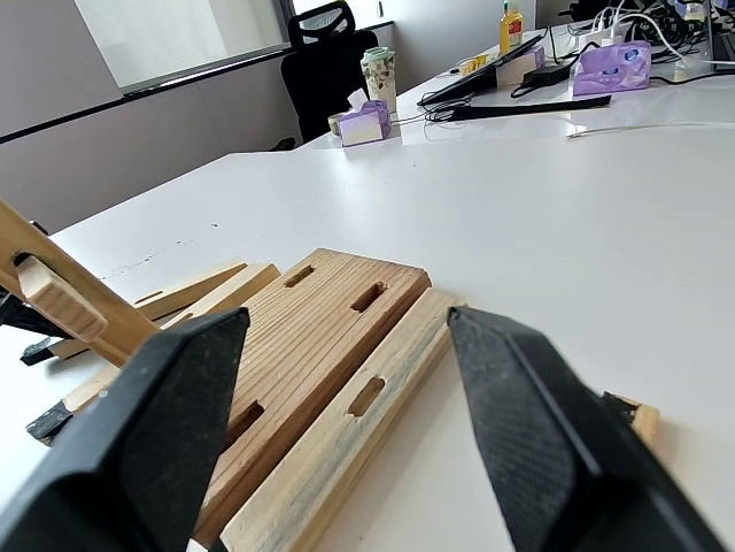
- Find the real distance, not the image one, between the black swivel chair at (312, 82) and point (160, 266). I need it in cm.
- 137.5 cm
- Let me know the depth of the pale lidded cup at (377, 69). I need it in cm.
- 83.9 cm
- Give the depth of the black swivel chair at (312, 82) relative to the camera. I need it in cm.
- 152.7 cm
- Between point (374, 86) and point (544, 140), which is at greater depth?
- point (374, 86)
- Where along the depth axis is point (458, 252), counting from the camera (cm)?
- 33.5 cm
